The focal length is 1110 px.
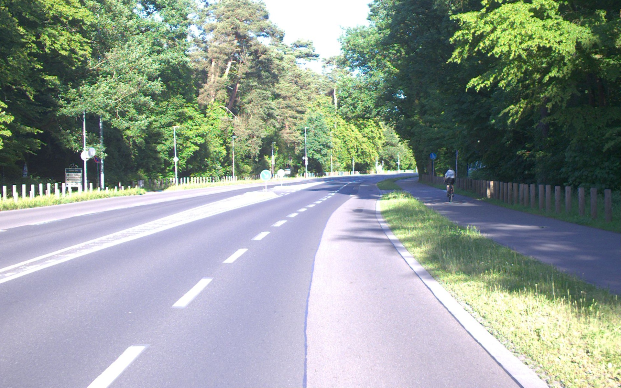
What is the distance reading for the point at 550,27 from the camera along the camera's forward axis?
114 feet

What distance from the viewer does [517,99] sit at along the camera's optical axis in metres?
43.1

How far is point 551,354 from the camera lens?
9.12 m

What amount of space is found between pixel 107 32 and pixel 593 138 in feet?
147

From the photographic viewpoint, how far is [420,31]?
190 ft

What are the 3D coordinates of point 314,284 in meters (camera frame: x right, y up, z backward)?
(0.08, -1.21, -14.26)

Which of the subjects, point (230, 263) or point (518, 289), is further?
point (230, 263)

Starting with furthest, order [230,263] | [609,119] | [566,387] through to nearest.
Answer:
[609,119] > [230,263] > [566,387]

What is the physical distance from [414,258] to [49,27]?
4596 centimetres

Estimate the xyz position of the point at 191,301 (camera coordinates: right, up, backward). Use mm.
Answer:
(-1302, -1235, -12355)

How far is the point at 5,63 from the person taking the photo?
5864cm

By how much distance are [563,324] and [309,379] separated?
3660mm

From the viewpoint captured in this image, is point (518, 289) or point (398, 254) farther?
point (398, 254)

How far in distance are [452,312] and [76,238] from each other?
12593 millimetres

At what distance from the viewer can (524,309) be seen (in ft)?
38.7

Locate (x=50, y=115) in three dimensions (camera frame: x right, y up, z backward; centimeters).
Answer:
(-1727, 494, -7428)

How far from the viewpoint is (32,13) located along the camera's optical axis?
62941mm

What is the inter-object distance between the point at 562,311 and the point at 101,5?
200 ft

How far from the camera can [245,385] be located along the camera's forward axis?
765cm

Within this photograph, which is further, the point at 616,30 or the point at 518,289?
the point at 616,30

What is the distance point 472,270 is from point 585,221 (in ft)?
43.3

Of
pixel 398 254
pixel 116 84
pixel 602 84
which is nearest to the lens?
pixel 398 254

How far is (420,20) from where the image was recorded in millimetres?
55130
